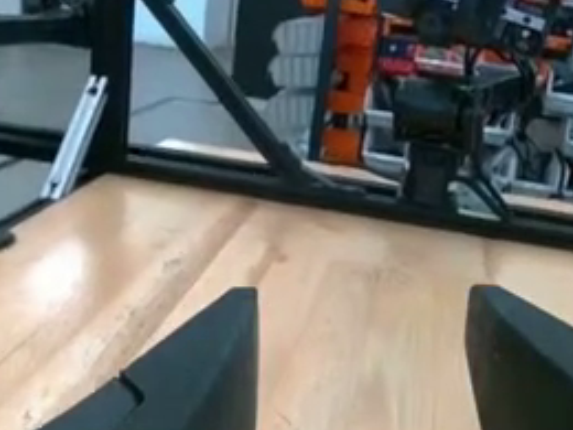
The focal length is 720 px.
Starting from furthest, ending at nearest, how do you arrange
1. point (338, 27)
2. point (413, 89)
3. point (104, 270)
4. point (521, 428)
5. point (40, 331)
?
point (338, 27), point (413, 89), point (104, 270), point (40, 331), point (521, 428)

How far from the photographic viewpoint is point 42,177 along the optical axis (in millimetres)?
788

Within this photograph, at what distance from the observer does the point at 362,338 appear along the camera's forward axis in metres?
0.51

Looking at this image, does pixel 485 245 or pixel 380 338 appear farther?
pixel 485 245

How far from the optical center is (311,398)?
434 mm

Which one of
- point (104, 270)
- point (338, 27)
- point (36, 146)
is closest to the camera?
point (104, 270)

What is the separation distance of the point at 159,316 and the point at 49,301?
0.264 ft

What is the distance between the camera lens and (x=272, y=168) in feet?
2.66

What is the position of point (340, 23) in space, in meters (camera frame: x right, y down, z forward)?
(0.216, -0.768, 2.819)

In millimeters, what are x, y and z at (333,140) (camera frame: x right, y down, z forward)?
(196, -311, 2928)

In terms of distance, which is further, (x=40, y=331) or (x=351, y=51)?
(x=351, y=51)

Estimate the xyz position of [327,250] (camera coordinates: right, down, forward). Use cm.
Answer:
(3.8, 3.2, 66.6)

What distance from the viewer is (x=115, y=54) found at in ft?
2.50

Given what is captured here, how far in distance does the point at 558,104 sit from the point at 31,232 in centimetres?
196.0

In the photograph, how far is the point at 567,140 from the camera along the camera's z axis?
88.79 inches

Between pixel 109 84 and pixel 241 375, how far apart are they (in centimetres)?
73.2

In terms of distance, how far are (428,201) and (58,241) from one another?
37.7cm

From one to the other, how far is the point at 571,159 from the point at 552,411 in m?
2.39

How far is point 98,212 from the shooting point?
69.4cm

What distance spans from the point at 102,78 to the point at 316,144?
7.233 feet

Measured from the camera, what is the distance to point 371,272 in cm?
62.7

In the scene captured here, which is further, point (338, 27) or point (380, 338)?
point (338, 27)

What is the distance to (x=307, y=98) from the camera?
2882 mm
